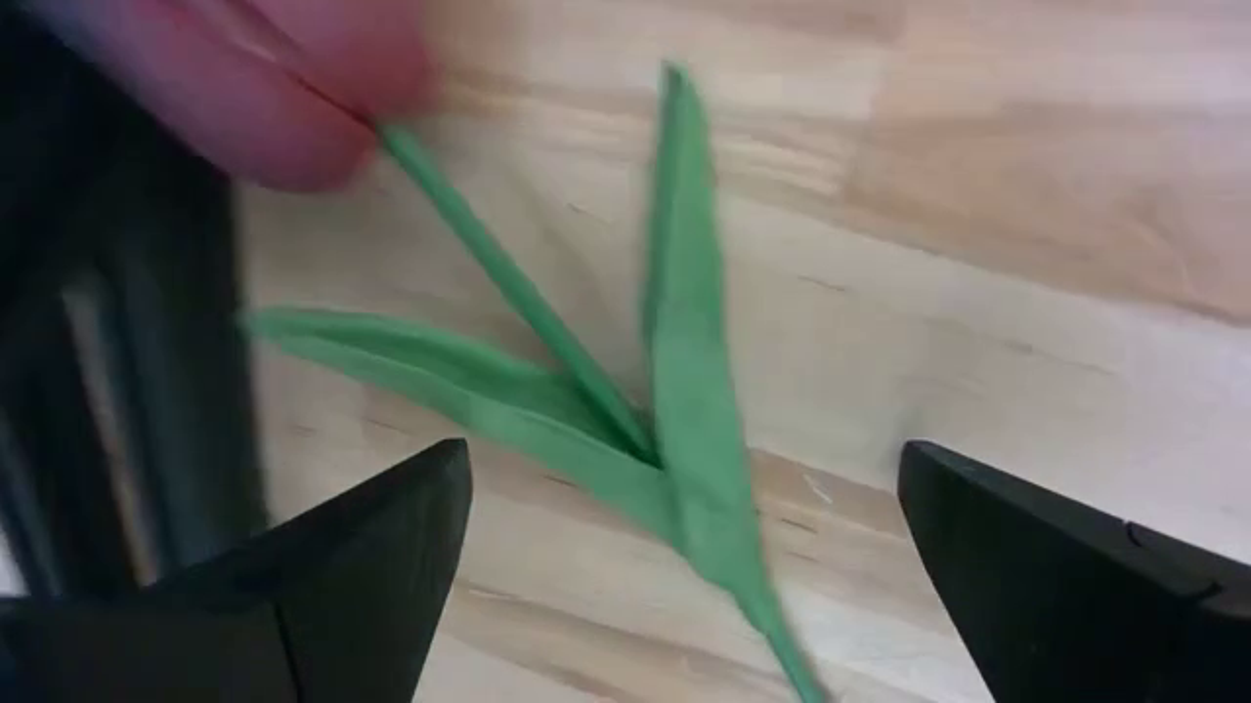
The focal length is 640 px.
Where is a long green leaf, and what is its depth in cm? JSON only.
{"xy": [515, 401], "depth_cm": 13.2}
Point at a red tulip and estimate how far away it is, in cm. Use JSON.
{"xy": [270, 77], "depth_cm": 8.9}
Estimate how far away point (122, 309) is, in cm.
13.2
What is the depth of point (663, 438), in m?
0.12
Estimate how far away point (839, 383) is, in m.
0.11
